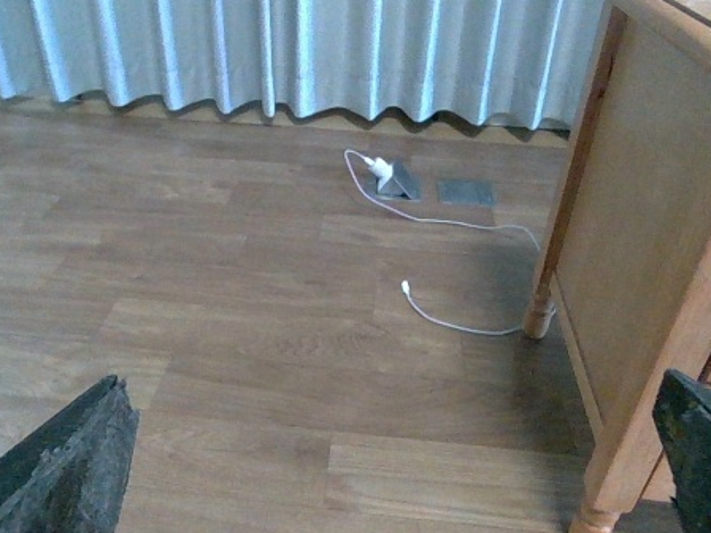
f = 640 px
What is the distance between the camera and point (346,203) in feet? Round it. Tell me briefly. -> Point (346,203) has a depth from the camera of 4 ft.
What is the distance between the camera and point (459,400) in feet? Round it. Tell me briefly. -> Point (459,400) has a depth from the camera of 3 ft.
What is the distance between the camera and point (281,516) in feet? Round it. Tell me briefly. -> Point (281,516) has a depth from the camera of 2 ft.
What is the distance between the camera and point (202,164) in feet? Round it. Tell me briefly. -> Point (202,164) has a depth from the camera of 5 ft.
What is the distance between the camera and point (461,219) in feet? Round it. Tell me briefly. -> Point (461,219) has a depth from the camera of 4 ft.
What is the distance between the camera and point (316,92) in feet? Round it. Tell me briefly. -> Point (316,92) has a depth from the camera of 6 ft.
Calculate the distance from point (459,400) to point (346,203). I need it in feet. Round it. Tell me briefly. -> Point (459,400) and point (346,203) are 2 ft apart.
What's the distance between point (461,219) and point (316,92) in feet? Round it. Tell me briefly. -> The actual distance between point (461,219) and point (316,92) is close to 2 ft.
